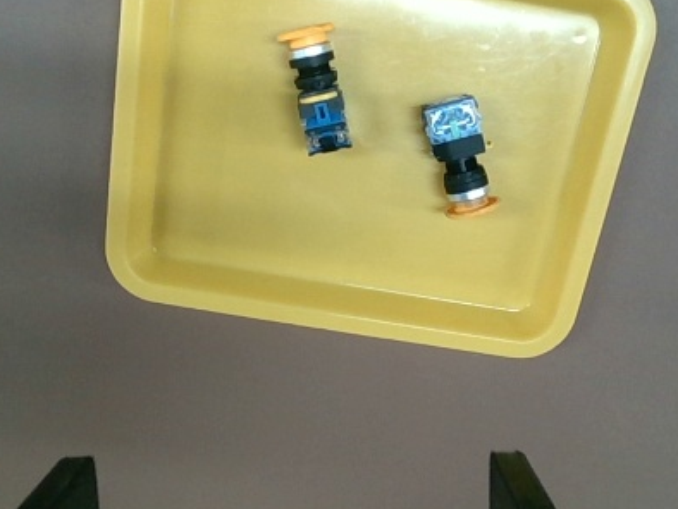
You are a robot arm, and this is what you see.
> In gripper-forward terms, how far away is the yellow-orange cap @ (312,35) from the tips? Measure in millimeters. Answer in a sentence.
The along-axis distance from the fingertips to the yellow-orange cap @ (312,35) works out to 268mm.
> to point at the yellow tray @ (228,220) how must the gripper move in left right and up down
Measure in millimeters. Answer in a sentence.
In the wrist camera view, aligning the jaws with the yellow tray @ (228,220) takes a move of 65mm left and 24mm up.
> Distance from the jaw tips to the yellow tray @ (228,220) along the approach axis? Measure in millimeters. Answer in a sentence.
Ignoring sideways offset, the yellow tray @ (228,220) is ahead of the fingertips along the gripper's pointing direction by 324mm.
